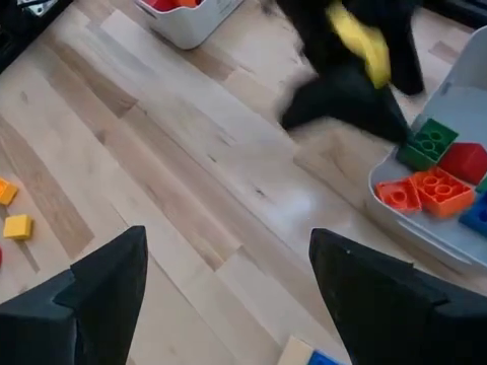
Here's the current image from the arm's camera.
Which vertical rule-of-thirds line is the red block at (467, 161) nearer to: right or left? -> right
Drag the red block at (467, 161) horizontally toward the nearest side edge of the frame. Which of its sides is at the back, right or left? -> left
